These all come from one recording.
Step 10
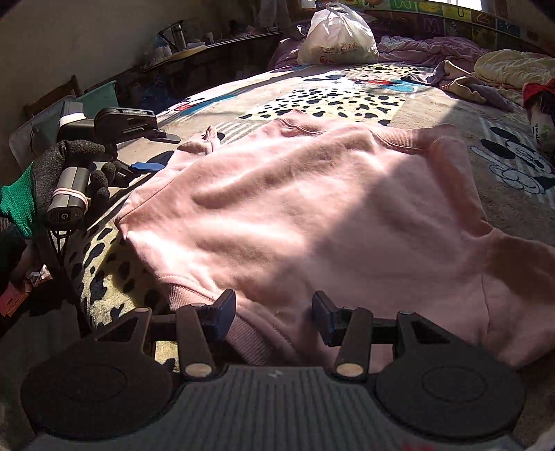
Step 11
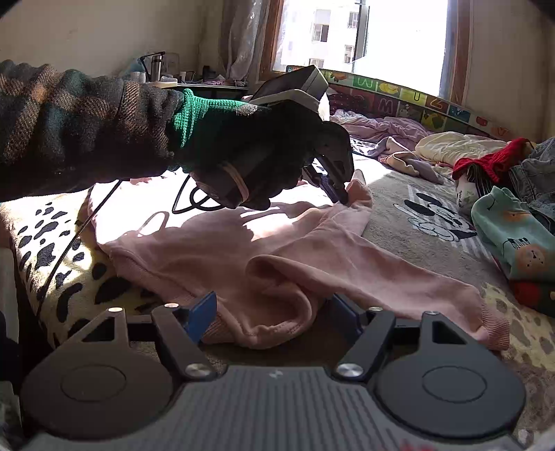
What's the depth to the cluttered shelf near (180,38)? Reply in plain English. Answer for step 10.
It's 128.9 centimetres away.

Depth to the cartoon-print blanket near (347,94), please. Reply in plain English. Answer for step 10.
Depth: 53.0 centimetres.

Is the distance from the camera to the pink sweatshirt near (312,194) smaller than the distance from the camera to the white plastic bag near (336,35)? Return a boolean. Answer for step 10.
true

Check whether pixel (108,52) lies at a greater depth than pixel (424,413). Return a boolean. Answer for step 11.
true

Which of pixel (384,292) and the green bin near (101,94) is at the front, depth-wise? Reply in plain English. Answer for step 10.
pixel (384,292)

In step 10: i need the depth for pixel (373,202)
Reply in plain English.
It's roughly 23.7 centimetres from the lens.

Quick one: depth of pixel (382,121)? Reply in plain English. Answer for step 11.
I'd estimate 135.3 centimetres.

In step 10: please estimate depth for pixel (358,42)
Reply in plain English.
Maybe 83.6 centimetres.

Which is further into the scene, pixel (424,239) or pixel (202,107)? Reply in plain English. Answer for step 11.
That's pixel (424,239).

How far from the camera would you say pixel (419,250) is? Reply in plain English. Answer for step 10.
That's 18.7 centimetres.

